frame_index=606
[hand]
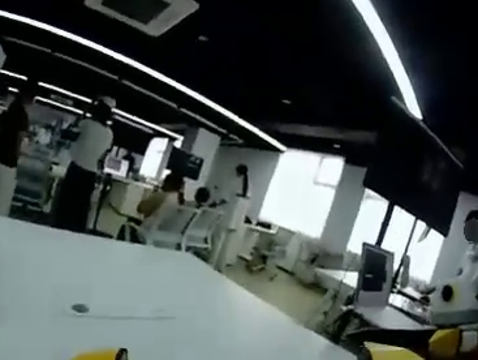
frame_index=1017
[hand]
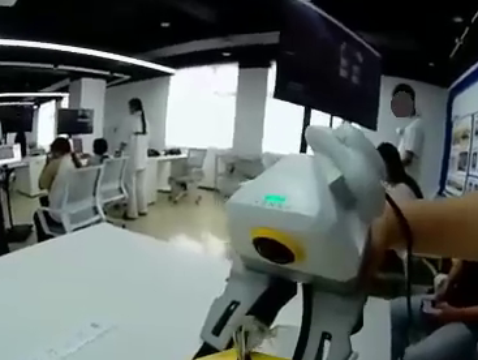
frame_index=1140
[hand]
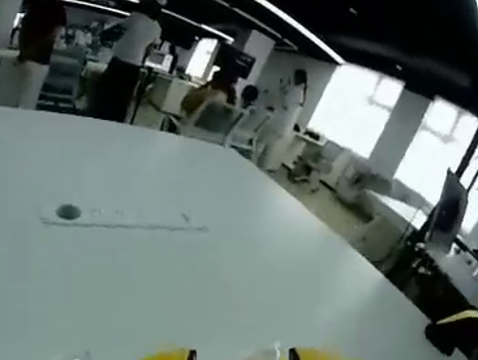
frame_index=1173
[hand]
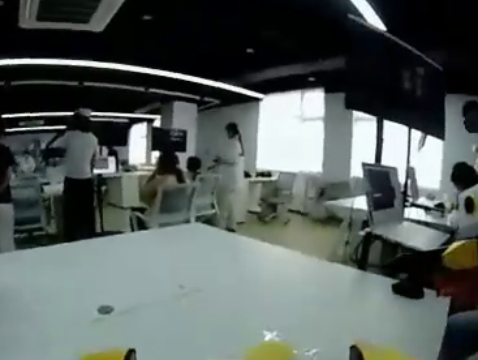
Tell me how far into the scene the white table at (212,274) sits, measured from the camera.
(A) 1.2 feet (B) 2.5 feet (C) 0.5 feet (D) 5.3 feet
(B)
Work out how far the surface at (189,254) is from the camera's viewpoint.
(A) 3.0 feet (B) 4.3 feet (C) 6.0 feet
(A)
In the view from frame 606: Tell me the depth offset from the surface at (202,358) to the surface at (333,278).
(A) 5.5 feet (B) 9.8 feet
(A)
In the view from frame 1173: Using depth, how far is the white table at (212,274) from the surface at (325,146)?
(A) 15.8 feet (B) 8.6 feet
(A)
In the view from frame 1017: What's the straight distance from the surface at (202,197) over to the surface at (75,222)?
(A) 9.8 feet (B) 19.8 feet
(A)
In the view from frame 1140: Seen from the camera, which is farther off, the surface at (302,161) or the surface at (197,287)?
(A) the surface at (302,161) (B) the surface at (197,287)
(A)
